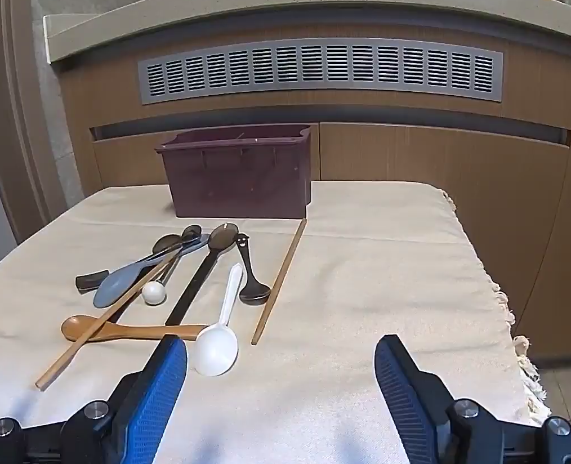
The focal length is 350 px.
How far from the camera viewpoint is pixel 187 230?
0.397m

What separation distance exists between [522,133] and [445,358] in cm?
43.1

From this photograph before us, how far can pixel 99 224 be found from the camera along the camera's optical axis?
45.3cm

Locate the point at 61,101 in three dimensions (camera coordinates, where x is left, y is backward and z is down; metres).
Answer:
(0.444, -0.554, -0.268)

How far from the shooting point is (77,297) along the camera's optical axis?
0.996 feet

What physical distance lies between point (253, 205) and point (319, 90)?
20.7 cm

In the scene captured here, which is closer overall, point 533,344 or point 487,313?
point 487,313

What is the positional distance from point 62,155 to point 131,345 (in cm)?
52.3

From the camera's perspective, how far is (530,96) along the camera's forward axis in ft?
1.341

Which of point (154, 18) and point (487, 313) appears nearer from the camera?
point (487, 313)

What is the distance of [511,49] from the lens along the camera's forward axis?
386 mm

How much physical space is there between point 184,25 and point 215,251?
0.378 meters

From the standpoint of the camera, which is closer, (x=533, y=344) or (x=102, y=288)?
(x=102, y=288)

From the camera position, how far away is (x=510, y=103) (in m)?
0.424

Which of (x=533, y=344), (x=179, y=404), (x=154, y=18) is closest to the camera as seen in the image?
(x=179, y=404)

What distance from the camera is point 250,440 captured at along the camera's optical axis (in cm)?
17.5

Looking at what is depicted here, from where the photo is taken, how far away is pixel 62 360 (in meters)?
0.221

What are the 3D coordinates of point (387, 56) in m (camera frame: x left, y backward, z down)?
(-0.147, -0.439, -0.254)

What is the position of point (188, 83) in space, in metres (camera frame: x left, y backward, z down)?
(0.156, -0.511, -0.243)

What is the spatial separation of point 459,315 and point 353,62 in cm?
37.5

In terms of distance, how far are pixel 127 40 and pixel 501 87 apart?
61.0 cm

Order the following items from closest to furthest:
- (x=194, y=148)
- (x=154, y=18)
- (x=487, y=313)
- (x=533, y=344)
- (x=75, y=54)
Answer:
(x=487, y=313), (x=194, y=148), (x=154, y=18), (x=75, y=54), (x=533, y=344)

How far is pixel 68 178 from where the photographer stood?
602 millimetres
